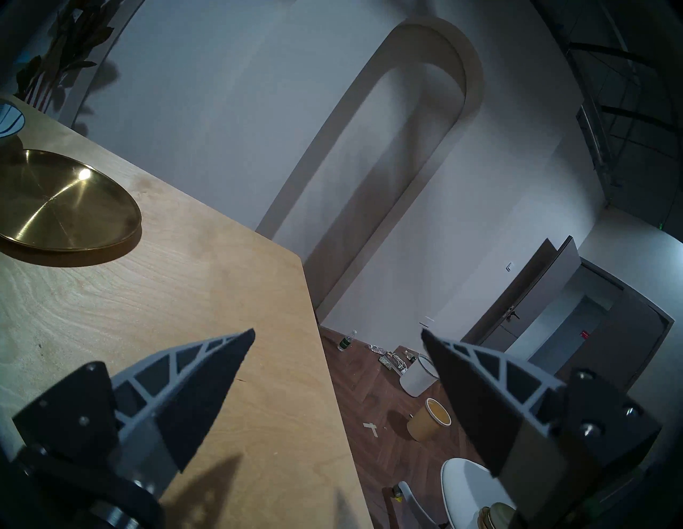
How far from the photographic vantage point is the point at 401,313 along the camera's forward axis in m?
2.265

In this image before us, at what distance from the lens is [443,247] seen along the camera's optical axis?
206.2 cm

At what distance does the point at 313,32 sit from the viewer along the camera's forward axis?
1.172m

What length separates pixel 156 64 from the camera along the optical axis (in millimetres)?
1167

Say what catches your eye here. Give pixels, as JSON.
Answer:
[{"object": "shiny gold plate", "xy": [62, 207]}]

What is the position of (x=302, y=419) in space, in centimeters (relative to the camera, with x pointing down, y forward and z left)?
(14.8, 23.8, 3.4)

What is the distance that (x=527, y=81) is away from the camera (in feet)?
5.215

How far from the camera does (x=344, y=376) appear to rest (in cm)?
167.9

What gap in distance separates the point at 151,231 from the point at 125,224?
49 millimetres

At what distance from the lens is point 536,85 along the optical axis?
1.621 meters

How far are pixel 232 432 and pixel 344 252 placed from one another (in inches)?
74.06

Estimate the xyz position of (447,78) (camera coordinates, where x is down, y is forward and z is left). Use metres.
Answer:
(-1.311, 1.638, -0.771)

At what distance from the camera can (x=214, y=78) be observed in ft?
4.264

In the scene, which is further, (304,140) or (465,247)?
(465,247)

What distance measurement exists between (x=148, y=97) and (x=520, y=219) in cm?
324.0

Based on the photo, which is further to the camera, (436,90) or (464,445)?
(464,445)

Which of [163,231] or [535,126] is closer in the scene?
[163,231]

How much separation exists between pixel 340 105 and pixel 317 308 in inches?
60.43
